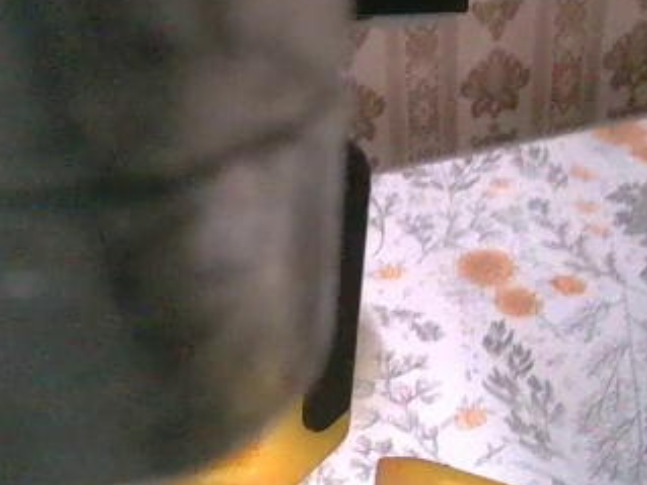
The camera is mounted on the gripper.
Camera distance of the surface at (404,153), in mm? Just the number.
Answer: 784
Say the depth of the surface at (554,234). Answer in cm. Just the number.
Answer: 60.5
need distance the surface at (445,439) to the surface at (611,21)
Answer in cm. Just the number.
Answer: 47.5
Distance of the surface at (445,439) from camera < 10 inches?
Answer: No.
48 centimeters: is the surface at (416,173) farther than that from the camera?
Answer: Yes.
